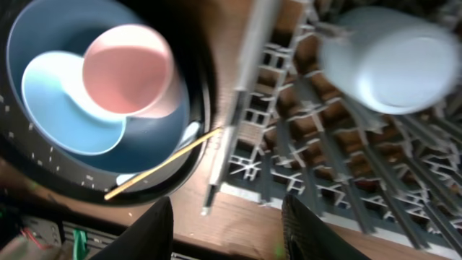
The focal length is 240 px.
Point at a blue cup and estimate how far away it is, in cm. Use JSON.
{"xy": [390, 58], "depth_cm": 13.9}
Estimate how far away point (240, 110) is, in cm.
18.0
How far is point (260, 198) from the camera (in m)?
0.23
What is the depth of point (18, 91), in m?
0.26
